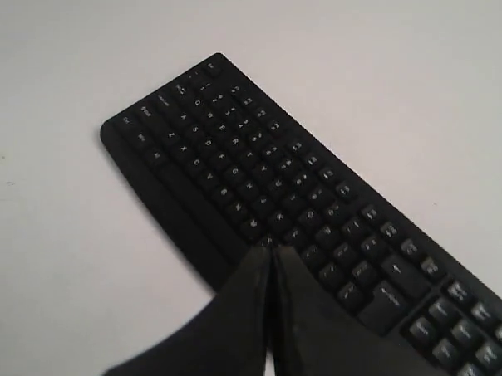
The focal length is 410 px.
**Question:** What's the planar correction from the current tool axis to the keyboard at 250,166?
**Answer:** Left by 0.011 meters / down by 0.033 meters.

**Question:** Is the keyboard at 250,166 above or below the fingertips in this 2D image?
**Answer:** Above.

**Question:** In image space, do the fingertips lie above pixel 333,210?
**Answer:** No.

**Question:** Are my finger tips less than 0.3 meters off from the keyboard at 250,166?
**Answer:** Yes.

